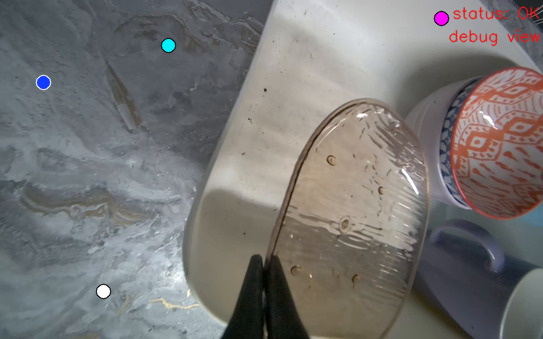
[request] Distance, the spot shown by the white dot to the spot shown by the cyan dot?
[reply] Roughly 19.3 cm
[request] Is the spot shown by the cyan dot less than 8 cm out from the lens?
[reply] Nope
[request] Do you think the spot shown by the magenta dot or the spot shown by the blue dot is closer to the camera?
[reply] The spot shown by the blue dot
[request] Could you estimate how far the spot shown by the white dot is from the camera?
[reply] Roughly 15.2 cm
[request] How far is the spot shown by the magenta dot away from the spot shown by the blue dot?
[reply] Roughly 31.0 cm
